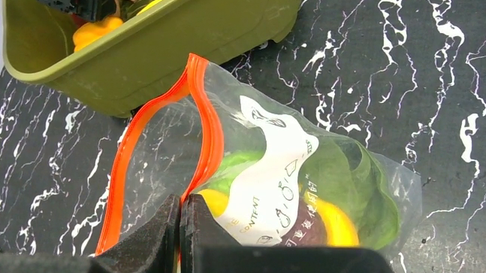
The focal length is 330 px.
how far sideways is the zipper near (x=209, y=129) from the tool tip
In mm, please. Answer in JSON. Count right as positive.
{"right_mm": 14}
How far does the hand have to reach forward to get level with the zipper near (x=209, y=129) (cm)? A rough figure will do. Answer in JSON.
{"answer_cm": 4}
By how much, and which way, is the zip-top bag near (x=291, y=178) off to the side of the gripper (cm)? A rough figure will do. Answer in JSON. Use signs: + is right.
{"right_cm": 6}
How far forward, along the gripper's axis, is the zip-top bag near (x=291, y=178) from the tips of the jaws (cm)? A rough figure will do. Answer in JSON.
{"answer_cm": 2}
